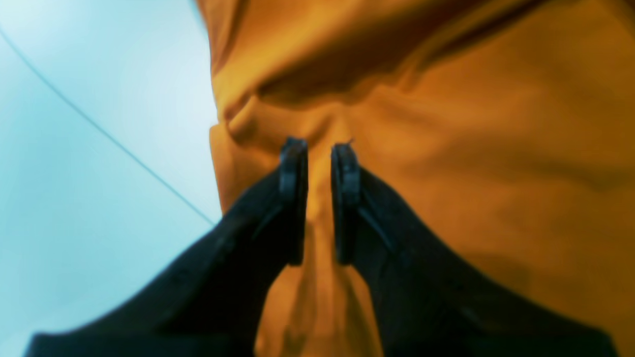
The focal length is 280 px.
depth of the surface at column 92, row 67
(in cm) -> 18.8 centimetres, roughly.
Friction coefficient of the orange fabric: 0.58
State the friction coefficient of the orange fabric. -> The friction coefficient of the orange fabric is 0.58.
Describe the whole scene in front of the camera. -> A piece of orange-brown fabric with soft folds covers most of the view, lying on a pale bluish-white surface crossed by a thin dark line. Two dark gripper fingers reach in from the bottom edge, and the picture is rather blurry.
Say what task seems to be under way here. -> The gripper seems to be handling a piece of cloth, perhaps to fold it or spread it out.
